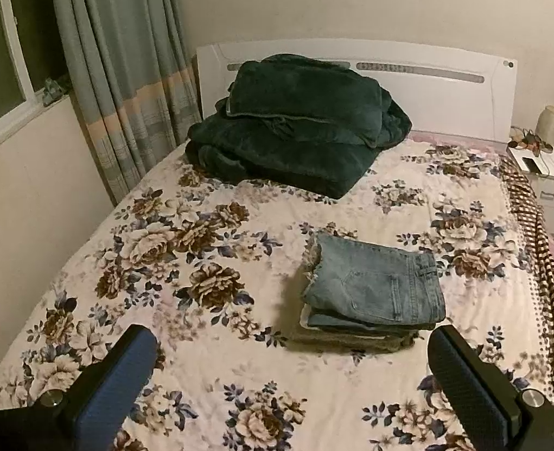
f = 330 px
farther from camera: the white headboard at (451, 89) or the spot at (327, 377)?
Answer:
white headboard at (451, 89)
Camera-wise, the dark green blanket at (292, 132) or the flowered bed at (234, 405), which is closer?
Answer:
flowered bed
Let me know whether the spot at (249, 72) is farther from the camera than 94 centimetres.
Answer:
yes
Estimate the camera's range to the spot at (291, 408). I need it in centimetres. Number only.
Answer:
65.9
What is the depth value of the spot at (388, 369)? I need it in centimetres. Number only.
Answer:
70.0
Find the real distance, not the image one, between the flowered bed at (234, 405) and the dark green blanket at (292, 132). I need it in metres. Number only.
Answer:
1.019
